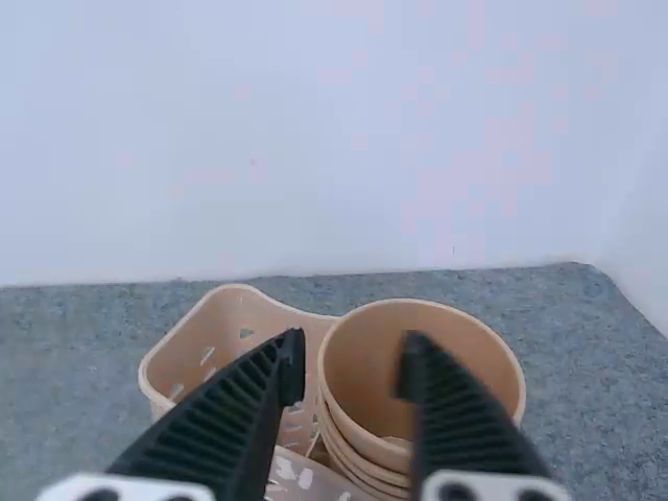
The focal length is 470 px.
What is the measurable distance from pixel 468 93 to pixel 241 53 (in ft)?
0.637

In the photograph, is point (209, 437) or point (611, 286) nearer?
point (209, 437)

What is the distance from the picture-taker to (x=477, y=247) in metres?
0.520

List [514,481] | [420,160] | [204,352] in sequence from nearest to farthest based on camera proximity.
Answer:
[514,481] < [204,352] < [420,160]

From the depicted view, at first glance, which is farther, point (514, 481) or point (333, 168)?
point (333, 168)

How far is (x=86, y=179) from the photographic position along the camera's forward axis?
405mm

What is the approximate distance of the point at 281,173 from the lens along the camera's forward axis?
1.418 feet

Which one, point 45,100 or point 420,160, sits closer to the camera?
point 45,100

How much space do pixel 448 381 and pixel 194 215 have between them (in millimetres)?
377

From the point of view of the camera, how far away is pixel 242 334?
24.8cm

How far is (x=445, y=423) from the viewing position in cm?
8.9

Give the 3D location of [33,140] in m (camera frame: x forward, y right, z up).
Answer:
(0.379, -0.235, 0.084)

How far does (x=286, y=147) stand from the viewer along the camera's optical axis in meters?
0.418

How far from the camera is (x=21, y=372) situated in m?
0.362

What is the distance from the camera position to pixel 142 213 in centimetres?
43.2

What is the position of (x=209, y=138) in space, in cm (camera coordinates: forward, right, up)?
(40.1, -10.1, 9.1)

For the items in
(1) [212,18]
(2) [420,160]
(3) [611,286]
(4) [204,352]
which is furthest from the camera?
(3) [611,286]

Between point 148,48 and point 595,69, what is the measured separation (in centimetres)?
37.2

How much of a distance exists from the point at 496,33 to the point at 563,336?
0.274 meters

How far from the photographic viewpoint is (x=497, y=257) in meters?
0.530

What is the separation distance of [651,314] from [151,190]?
1.673 feet

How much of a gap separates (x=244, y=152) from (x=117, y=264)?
0.554 ft

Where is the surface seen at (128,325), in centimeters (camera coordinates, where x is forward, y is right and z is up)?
(40.8, -17.1, -6.8)
